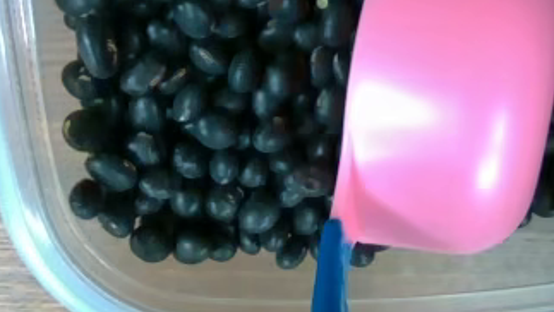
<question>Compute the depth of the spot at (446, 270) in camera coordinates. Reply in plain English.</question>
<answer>The spot at (446, 270) sits 8.0 inches from the camera.</answer>
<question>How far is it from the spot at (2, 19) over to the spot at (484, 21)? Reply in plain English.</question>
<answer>Between the spot at (2, 19) and the spot at (484, 21), the distance is 3.4 inches.</answer>
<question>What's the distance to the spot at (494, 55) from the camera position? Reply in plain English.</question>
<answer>Along the camera's viewing axis, the spot at (494, 55) is 4.0 inches out.</answer>
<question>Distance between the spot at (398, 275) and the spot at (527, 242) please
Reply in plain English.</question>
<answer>The straight-line distance between the spot at (398, 275) and the spot at (527, 242) is 2.0 inches.</answer>
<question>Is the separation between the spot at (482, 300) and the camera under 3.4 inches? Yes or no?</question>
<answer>no</answer>
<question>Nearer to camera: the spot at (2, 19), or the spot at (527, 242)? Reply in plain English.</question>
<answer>Of the spot at (2, 19) and the spot at (527, 242), the camera is closer to the spot at (2, 19).</answer>
